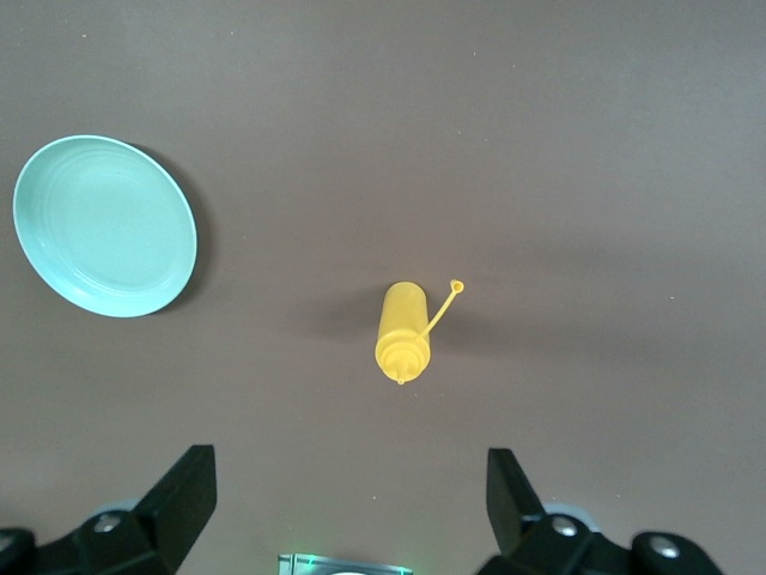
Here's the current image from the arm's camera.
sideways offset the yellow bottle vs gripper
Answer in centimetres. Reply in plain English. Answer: About 2.7 cm right.
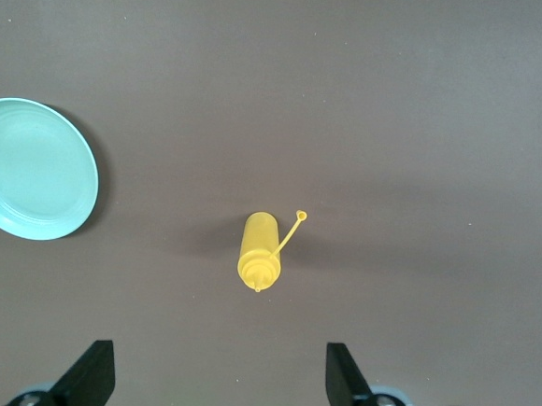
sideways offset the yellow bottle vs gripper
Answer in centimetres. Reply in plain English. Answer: About 2.5 cm right.
